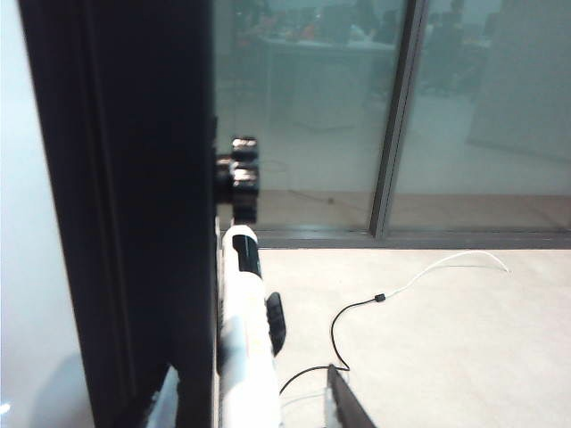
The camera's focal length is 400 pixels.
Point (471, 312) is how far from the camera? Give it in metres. 1.546 metres
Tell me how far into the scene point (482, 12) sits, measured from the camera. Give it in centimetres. 144.1 centimetres
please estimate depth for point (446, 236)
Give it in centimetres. 189.9 centimetres
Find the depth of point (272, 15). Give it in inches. 54.3 inches
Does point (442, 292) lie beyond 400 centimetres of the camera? no
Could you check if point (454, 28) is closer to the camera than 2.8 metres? yes
